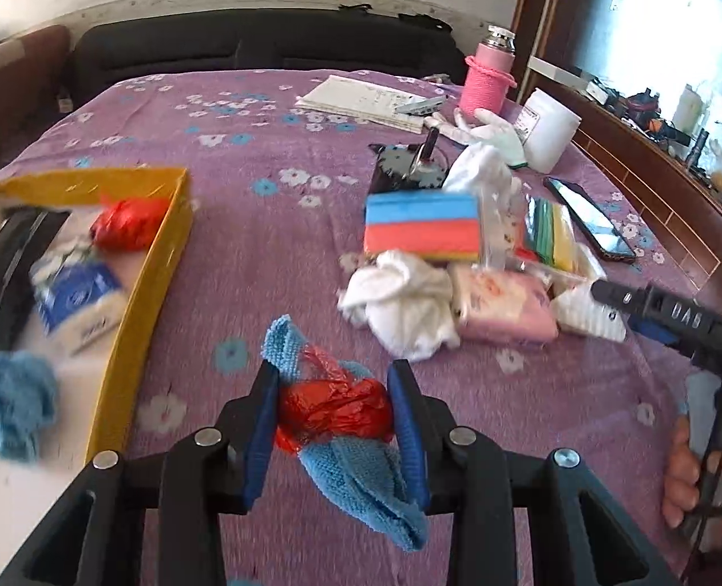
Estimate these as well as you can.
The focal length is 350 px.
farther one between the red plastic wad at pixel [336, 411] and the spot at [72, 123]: The spot at [72, 123].
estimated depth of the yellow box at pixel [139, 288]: 0.152 meters.
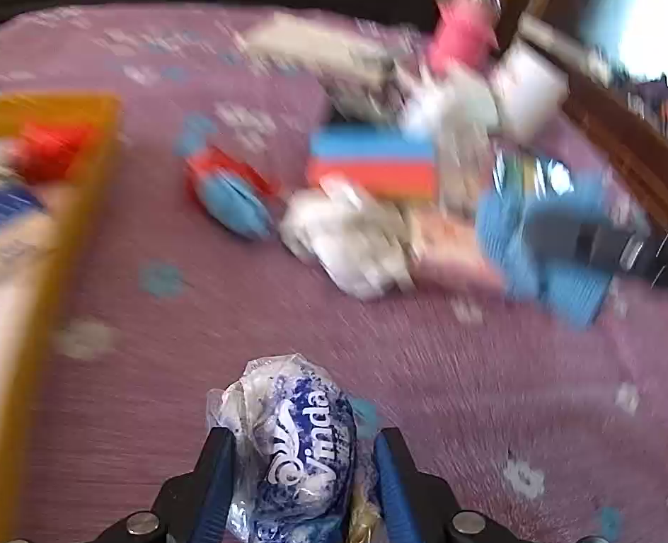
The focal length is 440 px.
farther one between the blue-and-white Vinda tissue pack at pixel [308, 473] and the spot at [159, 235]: The spot at [159, 235].
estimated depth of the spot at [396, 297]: 0.244 meters.
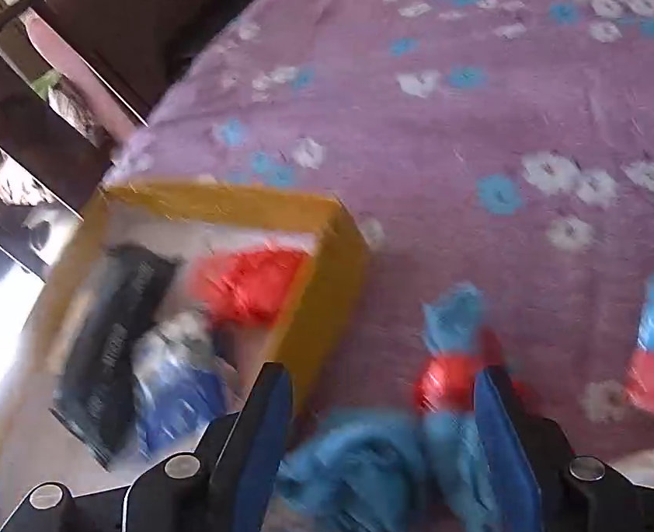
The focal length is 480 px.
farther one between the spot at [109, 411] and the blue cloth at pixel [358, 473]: The spot at [109, 411].
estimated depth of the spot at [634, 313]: 0.166 meters.
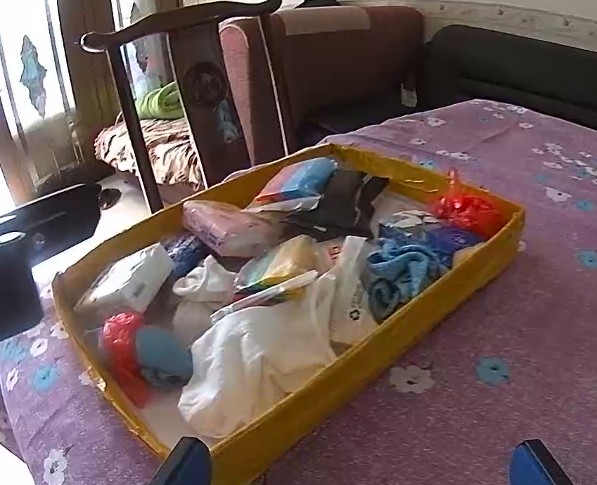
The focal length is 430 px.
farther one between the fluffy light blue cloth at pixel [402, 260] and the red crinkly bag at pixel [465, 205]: The red crinkly bag.
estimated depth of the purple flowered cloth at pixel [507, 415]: 0.204 meters.
